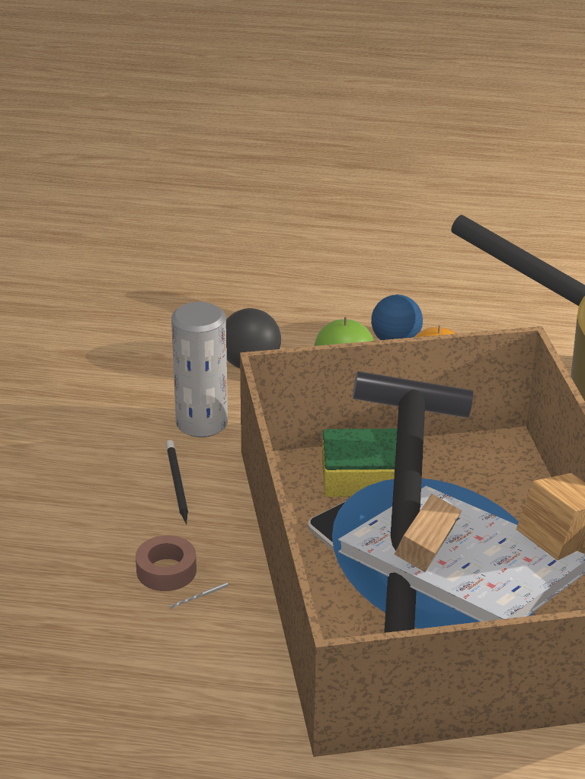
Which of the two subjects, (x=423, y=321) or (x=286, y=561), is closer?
(x=286, y=561)

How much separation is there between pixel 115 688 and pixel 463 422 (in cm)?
47.7

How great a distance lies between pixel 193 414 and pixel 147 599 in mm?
240

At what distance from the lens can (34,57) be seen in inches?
91.74

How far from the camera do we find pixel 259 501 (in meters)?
1.404

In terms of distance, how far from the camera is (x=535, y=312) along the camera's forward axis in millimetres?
1740

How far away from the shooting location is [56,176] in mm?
2008

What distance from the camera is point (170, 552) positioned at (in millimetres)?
1383

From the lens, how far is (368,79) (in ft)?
7.456

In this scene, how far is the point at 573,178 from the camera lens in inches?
79.31

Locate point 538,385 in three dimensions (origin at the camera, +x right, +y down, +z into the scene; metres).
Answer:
(0.243, -0.004, 1.499)

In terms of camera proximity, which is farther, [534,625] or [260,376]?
[260,376]

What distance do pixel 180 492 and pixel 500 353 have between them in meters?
0.342

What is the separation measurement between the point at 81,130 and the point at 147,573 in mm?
951

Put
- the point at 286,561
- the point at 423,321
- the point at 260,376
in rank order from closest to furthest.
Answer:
the point at 286,561, the point at 260,376, the point at 423,321

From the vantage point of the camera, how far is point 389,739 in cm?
120.1

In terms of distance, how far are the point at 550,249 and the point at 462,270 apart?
4.84 inches

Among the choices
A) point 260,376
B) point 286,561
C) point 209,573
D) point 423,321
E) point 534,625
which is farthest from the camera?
point 423,321

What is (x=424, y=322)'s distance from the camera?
1721mm

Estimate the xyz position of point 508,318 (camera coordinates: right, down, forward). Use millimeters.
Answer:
(246, -81, 1729)

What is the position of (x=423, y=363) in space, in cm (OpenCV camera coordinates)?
(12.8, -2.6, 148.7)

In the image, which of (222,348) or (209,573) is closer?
(209,573)

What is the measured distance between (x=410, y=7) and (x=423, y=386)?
1259 mm
